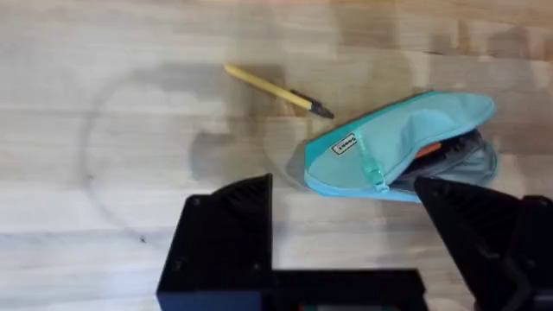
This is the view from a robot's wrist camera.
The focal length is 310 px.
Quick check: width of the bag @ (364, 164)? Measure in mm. About 121mm.
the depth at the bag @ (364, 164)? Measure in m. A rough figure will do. About 0.34m.
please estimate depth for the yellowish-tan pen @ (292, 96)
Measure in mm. About 382mm.
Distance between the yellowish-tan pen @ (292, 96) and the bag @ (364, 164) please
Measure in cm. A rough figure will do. About 12cm.
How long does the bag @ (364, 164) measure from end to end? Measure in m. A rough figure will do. About 0.23m.
